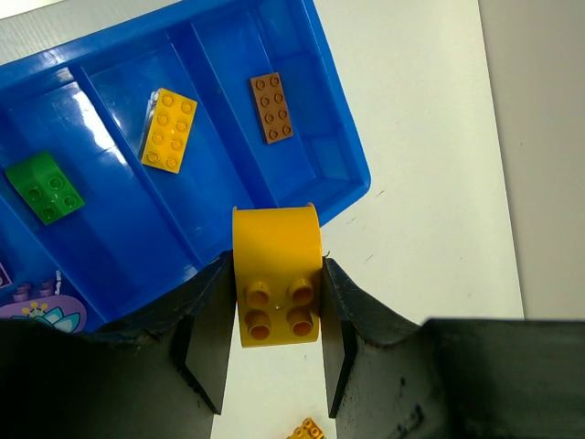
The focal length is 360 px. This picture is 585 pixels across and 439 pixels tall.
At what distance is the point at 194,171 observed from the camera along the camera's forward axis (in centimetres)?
33.2

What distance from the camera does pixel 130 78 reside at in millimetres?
290

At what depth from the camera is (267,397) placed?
0.432 meters

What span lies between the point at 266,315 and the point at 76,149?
0.238 meters

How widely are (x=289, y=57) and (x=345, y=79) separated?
11.0 cm

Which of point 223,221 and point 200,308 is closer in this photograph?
point 200,308

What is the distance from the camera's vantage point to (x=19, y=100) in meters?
0.251

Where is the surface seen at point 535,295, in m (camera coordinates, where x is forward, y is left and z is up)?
(0.719, -0.491, -0.148)

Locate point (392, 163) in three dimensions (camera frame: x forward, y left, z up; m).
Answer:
(0.470, -0.131, 0.078)

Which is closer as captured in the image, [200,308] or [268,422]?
[200,308]

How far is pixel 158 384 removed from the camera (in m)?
0.062

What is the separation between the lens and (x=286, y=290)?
13.0 centimetres

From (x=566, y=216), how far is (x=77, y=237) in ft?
2.252

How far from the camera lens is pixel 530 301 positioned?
29.06 inches

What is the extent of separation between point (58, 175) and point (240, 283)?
8.33 inches

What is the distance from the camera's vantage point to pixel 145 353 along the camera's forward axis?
57mm

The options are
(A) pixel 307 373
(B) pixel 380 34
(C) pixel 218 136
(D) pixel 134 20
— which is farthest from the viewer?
(A) pixel 307 373

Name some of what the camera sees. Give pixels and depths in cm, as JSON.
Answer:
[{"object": "brown brick", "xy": [271, 108], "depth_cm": 35.1}, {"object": "blue tray", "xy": [110, 210], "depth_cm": 30.2}, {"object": "yellow brick", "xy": [169, 130], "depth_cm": 29.5}, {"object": "green brick", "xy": [44, 187], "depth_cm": 25.8}, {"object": "yellow lego", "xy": [276, 274], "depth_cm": 12.8}]
